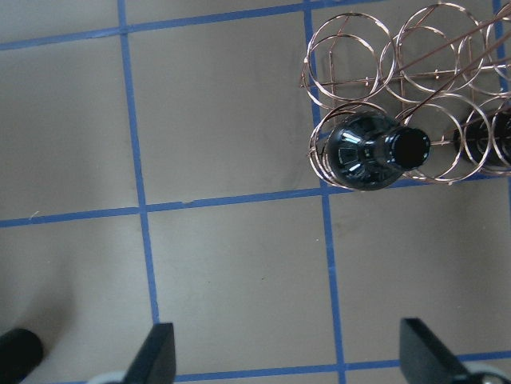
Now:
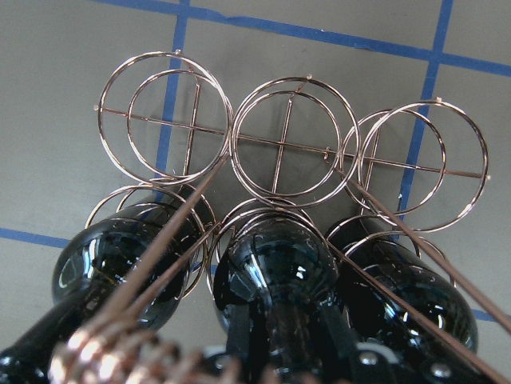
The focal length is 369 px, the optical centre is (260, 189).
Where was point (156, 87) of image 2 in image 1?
[300, 64]
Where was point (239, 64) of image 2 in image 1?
[355, 30]
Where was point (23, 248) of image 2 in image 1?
[229, 210]
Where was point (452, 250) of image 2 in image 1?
out of view
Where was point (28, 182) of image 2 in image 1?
[223, 160]
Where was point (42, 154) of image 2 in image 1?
[229, 136]
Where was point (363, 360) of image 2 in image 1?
on the gripper
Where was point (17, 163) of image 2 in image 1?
[213, 148]
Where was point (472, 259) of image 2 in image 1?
out of view
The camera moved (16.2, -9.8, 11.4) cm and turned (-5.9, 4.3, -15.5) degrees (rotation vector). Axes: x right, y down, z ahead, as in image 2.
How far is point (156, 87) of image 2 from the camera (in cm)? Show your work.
In image 1: (300, 64)
Lens distortion: small
Without the rotation = (300, 64) rotated by (5.9, -4.3, 15.5) degrees = (312, 34)
Disparity in x = 312 − 156 = 156 px
Pixels from centre = 312 − 260 = 52 px
Depth = (focal length × move right − pixels from centre × move ahead) / disparity = (369 × 16.2 − 52 × 11.4) / 156 = (5977.8 − 592.8) / 156 = 5385 / 156 = 34.5 cm
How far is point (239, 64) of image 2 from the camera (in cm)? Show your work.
In image 1: (355, 30)
Lens distortion: small
Without the rotation = (355, 30) rotated by (5.9, -4.3, 15.5) degrees = (375, 16)
Disparity in x = 375 − 239 = 136 px
Pixels from centre = 375 − 260 = 115 px
Depth = (focal length × move right − pixels from centre × move ahead) / disparity = (369 × 16.2 − 115 × 11.4) / 136 = (5977.8 − 1311) / 136 = 4666.8 / 136 = 34.3 cm
